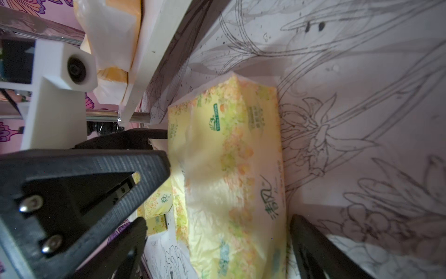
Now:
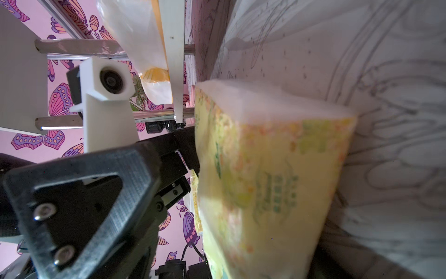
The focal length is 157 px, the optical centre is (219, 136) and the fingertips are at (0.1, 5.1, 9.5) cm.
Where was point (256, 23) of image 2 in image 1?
[219, 60]
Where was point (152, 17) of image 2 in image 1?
[132, 27]
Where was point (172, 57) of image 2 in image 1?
[146, 65]
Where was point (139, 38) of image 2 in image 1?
[112, 39]
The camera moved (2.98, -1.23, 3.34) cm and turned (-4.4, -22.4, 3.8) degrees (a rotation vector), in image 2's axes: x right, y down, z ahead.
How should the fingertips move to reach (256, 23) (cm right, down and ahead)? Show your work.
Match in image 1: (219, 60)
Lens distortion: small
With the camera's turn undone = (219, 60) rotated by (4.4, 22.4, -3.8) degrees = (279, 36)
Disparity in x = 279 - 256 = 23 px
Pixels from centre = 279 - 219 = 60 px
Depth = (focal length · move right - pixels from centre · move ahead) / disparity = (157 · 2.98 - 60 · 3.34) / 23 = (467.86 - 200.4) / 23 = 267.46 / 23 = 11.6 cm
Right of the camera ≈ 2.8 cm
Down from the camera ≈ -7.8 cm
From the fingertips = (right, down, depth) - fingertips = (2.8, -7.8, 11.6) - (0.1, 5.1, 9.5) = (2.7, -12.9, 2.1) cm
Would closing now pinch that exact spot? no
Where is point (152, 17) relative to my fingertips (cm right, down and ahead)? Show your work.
Match in image 1: (132, 27)
Lens distortion: small
With the camera's turn undone = (132, 27) rotated by (4.4, 22.4, -3.8) degrees = (192, 28)
Disparity in x = 192 - 152 = 40 px
Pixels from centre = 192 - 219 = -27 px
Depth = (focal length · move right - pixels from centre · move ahead) / disparity = (157 · 2.98 - (-27) · 3.34) / 40 = (467.86 - (-90.18)) / 40 = 558.04 / 40 = 14.0 cm
Right of the camera ≈ -6.0 cm
Down from the camera ≈ -10.0 cm
From the fingertips = (right, down, depth) - fingertips = (-6.0, -10.0, 14.0) - (0.1, 5.1, 9.5) = (-6.1, -15.1, 4.5) cm
Would closing now pinch that exact spot? no
